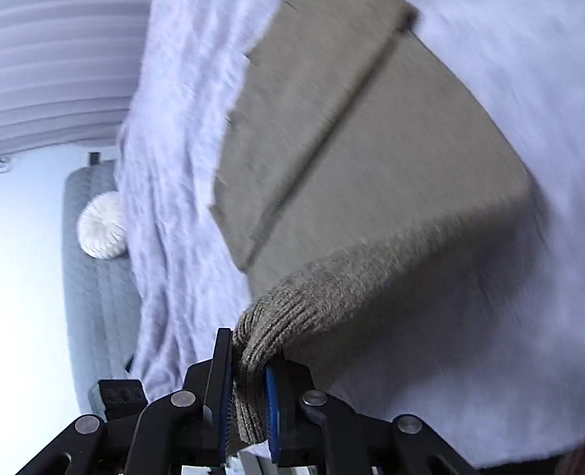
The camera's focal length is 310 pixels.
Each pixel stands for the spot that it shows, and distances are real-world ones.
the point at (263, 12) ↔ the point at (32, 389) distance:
1993 mm
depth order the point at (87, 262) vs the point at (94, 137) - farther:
the point at (94, 137)
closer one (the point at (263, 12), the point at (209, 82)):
the point at (263, 12)
